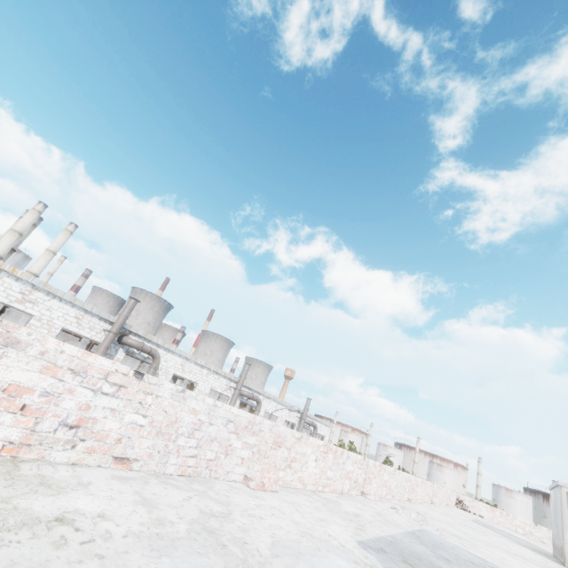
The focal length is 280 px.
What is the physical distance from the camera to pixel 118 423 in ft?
8.30

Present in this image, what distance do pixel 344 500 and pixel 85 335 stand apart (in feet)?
65.3

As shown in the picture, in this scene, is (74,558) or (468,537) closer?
(74,558)

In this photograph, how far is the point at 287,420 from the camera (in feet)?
119

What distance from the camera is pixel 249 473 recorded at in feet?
12.2

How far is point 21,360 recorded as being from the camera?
2.03 m

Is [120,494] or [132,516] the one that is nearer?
[132,516]

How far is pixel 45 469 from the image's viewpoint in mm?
2025

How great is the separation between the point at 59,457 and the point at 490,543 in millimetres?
10307

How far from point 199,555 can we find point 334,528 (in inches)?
90.7

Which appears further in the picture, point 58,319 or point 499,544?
point 58,319

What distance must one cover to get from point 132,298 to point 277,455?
19.5 m

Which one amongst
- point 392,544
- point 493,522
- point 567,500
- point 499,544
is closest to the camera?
point 392,544

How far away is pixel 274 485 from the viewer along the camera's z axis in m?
3.91

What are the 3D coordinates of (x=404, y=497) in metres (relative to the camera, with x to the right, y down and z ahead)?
(3.98, 7.07, 9.41)

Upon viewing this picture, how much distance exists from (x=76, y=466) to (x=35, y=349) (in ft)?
3.30

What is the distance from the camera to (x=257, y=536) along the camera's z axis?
2.30 meters

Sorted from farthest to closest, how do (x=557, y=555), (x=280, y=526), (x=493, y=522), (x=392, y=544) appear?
(x=493, y=522) > (x=557, y=555) > (x=392, y=544) > (x=280, y=526)

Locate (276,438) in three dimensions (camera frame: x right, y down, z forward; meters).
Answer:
(-0.10, 2.14, 3.93)

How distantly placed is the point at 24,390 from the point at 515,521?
2545 cm

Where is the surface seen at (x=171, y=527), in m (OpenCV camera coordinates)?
(-0.76, 1.64, 1.91)

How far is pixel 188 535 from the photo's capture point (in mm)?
1896

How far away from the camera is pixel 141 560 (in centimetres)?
147
